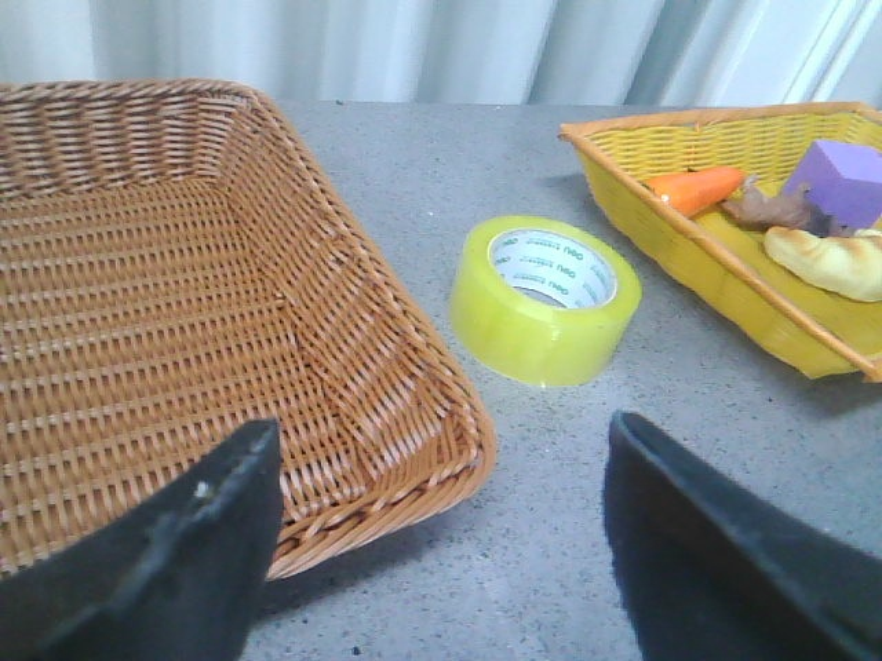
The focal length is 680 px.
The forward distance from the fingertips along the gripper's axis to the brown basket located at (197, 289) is 25.4 centimeters.
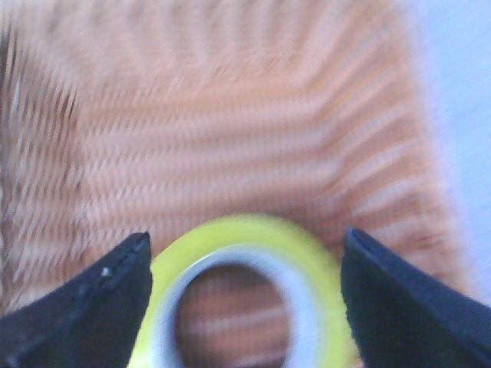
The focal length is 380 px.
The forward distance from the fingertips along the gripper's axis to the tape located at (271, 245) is 6.1 centimeters.
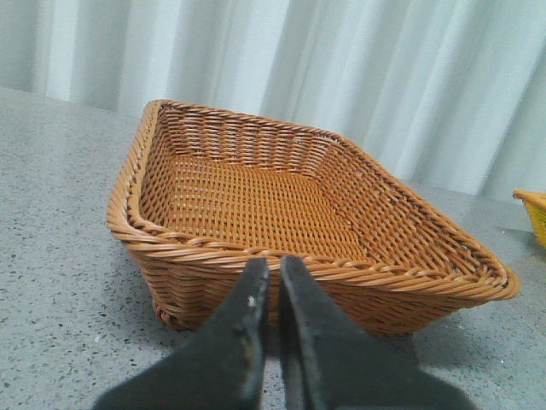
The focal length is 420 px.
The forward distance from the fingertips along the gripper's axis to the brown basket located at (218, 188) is 28.3 centimeters.
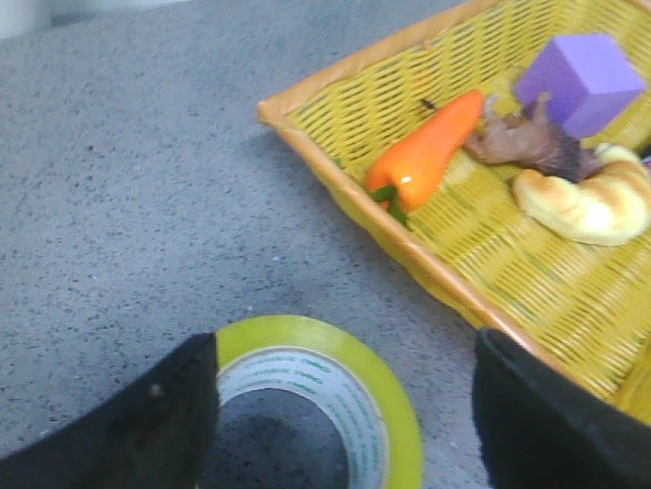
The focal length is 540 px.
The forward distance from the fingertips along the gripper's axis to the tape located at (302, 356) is 11.5 centimeters.
